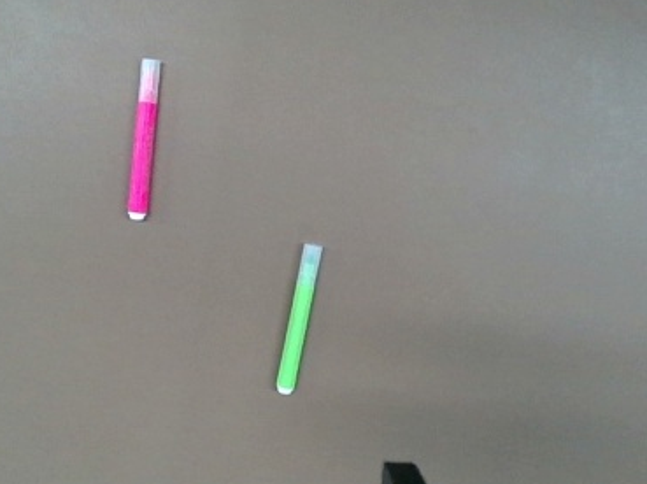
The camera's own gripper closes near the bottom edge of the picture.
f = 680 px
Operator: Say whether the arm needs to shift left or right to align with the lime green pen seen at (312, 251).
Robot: Right.
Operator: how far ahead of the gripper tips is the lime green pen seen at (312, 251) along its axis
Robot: Around 41.7 centimetres.
